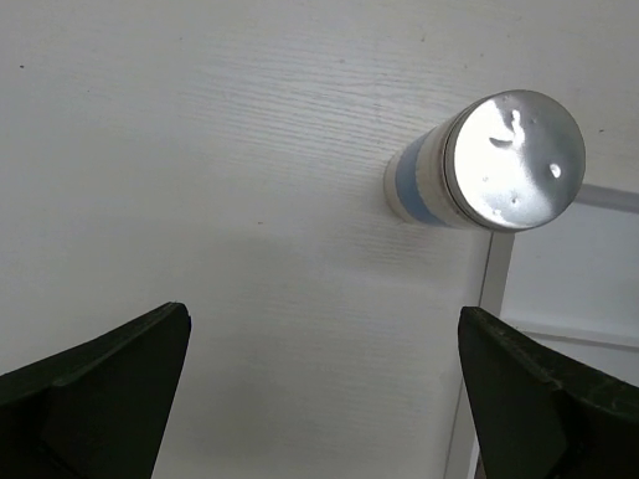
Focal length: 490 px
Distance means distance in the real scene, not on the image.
1. Checking: how far is the point at (x=495, y=179) from the point at (x=356, y=290)?
16.6 centimetres
2. Checking: how far is the point at (x=364, y=123) from the point at (x=575, y=61)?
15.9 centimetres
3. Checking: how far is the point at (x=521, y=320) from the point at (x=412, y=438)?
11.8 centimetres
4. Which would the camera see as farther away: the point at (x=356, y=290) or the point at (x=495, y=179)?
the point at (x=356, y=290)
5. I'd like the distance from the camera to the point at (x=364, y=123).
34.1 centimetres
6. Depth reading at the point at (x=25, y=19)?
32.9 centimetres
7. How far back from the lens is the point at (x=575, y=61)?
34.5 centimetres
8. Can you tell how far the point at (x=521, y=320) is from the camera?
34.5 centimetres
